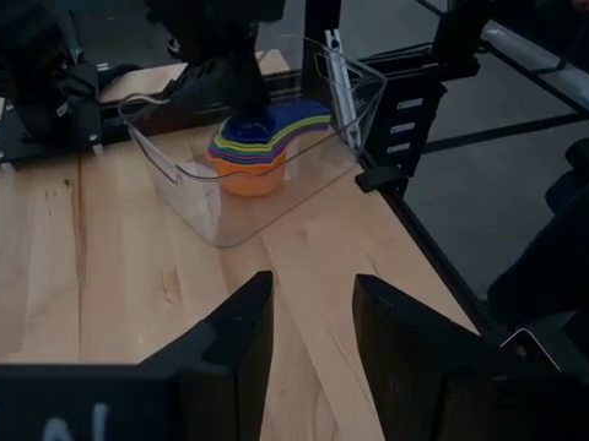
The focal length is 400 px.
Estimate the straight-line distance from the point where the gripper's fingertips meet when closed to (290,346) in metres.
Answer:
0.249

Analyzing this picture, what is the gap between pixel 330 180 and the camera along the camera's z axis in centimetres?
48.5

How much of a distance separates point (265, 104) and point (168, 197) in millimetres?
148

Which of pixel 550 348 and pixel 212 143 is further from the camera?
pixel 212 143

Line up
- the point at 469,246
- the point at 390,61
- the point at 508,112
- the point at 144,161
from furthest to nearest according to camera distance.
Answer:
the point at 508,112 → the point at 469,246 → the point at 390,61 → the point at 144,161

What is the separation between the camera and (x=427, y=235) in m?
0.432

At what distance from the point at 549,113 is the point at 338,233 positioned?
2.386 metres

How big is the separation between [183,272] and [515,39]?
11.001ft

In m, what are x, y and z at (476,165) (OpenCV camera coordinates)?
(0.870, -0.261, 1.921)

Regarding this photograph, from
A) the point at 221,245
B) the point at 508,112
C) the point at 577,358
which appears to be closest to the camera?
the point at 577,358

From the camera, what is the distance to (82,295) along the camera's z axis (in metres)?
0.367

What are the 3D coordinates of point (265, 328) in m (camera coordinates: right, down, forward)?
(-0.006, 0.024, 0.086)

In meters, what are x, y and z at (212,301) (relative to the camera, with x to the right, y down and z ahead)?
(-0.076, 0.076, 0.368)

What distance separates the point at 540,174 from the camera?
1.891m

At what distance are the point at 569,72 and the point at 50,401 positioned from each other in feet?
10.756

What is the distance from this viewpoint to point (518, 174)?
6.191ft

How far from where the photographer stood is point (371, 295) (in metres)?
0.088

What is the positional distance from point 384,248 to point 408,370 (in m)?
0.354

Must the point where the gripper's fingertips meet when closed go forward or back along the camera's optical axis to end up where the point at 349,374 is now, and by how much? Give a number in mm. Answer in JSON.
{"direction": "forward", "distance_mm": 219}

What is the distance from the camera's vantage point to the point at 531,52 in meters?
2.802

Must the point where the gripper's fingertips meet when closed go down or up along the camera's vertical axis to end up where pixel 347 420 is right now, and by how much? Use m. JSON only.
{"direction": "down", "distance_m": 0.134}

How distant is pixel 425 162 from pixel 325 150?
1529 millimetres

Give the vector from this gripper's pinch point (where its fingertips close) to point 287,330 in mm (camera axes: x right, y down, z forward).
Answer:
(-13, 77, 243)

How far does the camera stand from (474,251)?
155.5 centimetres

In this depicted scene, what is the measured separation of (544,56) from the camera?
274.6 cm

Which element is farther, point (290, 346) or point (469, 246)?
point (469, 246)

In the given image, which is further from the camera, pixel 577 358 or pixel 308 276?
pixel 308 276
